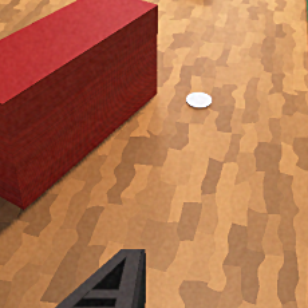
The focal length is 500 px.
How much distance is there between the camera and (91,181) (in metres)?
0.321

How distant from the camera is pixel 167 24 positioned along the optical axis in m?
0.480

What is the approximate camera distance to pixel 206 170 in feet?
1.076

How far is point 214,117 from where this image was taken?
1.214ft

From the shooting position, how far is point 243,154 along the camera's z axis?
339mm

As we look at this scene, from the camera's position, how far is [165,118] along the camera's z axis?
0.369 metres

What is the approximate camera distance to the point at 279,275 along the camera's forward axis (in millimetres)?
270

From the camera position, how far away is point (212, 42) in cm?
45.5
